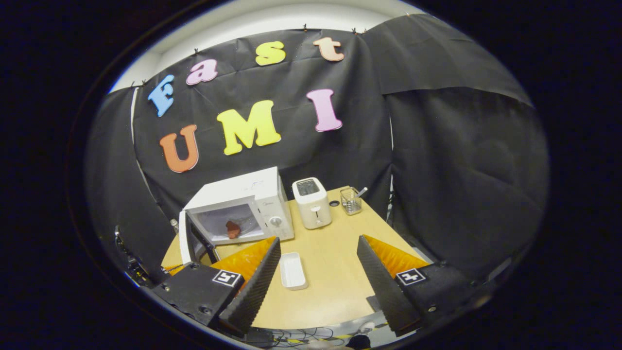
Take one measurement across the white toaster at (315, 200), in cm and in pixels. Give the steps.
Real size ≈ 11.6 cm
Opposite edges: (298, 207), (327, 197)
Size in pixels = √((327 − 298)² + (207 − 197)²) = 31 px
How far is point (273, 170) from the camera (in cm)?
73.0
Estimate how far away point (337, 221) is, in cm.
64.6
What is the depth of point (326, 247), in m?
0.510
